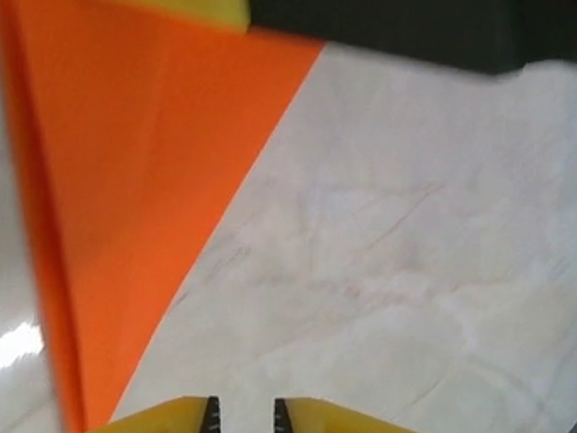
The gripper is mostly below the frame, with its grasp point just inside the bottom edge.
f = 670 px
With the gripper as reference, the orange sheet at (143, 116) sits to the left.
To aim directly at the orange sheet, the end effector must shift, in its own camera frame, up.
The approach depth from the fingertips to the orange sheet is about 5.3 cm.
